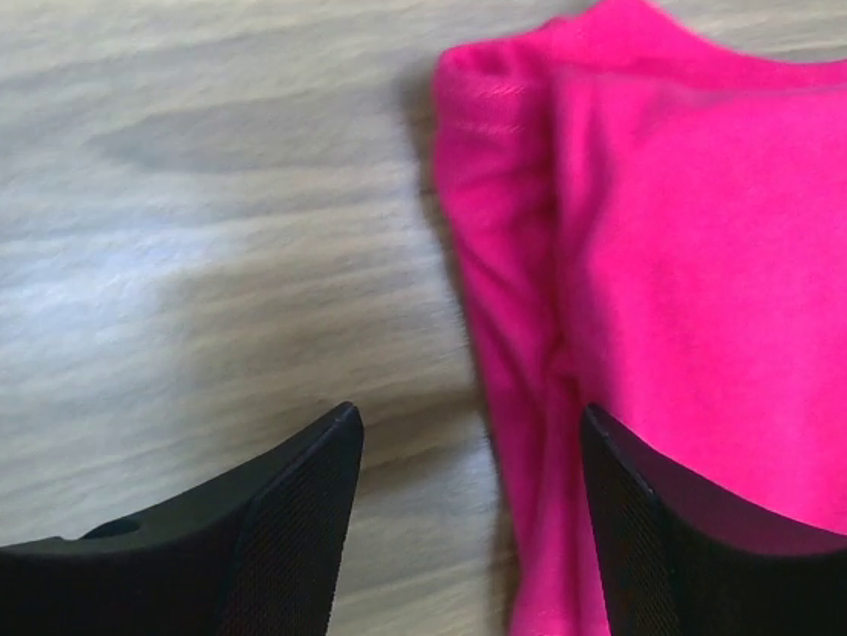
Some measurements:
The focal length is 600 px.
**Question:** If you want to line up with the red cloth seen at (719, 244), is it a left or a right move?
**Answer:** right

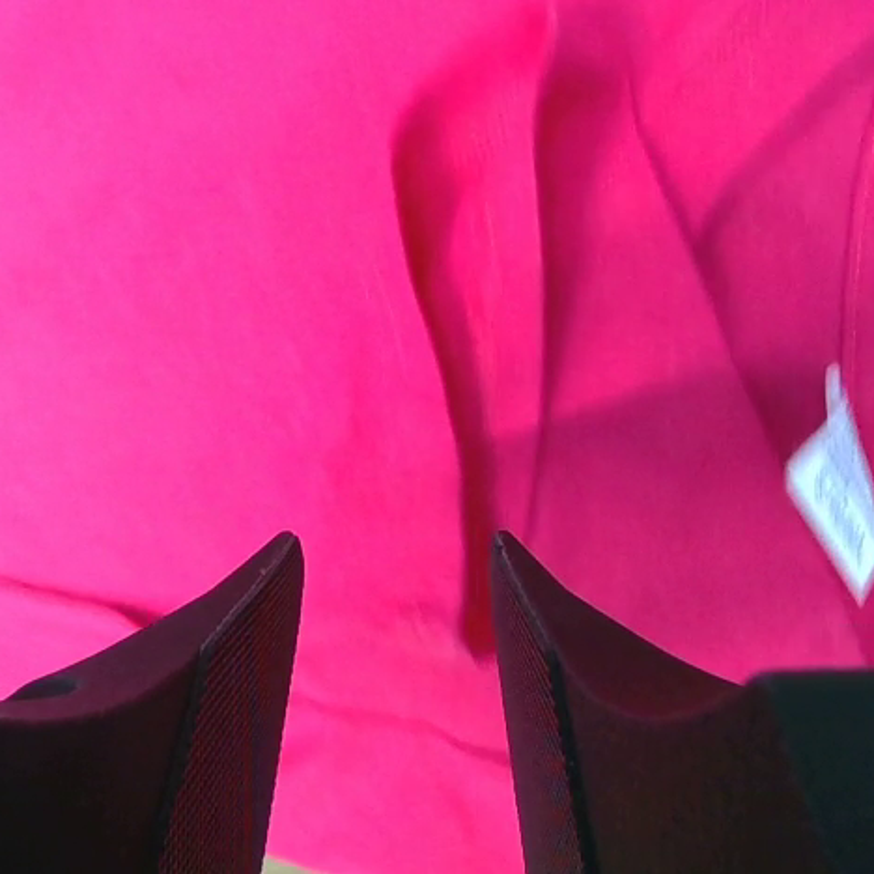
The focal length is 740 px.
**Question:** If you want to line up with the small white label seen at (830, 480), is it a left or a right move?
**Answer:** right

